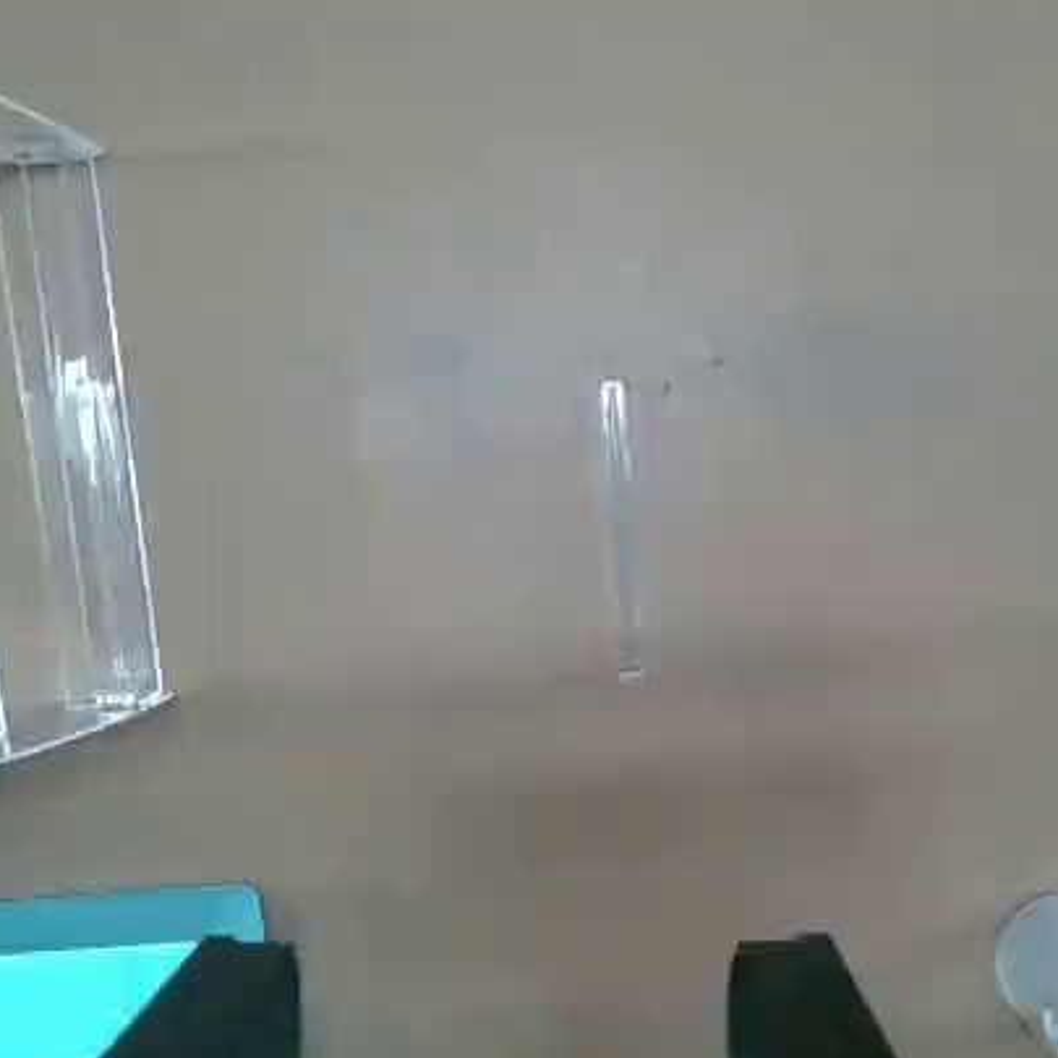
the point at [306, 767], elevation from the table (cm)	0.0
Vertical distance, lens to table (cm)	59.5
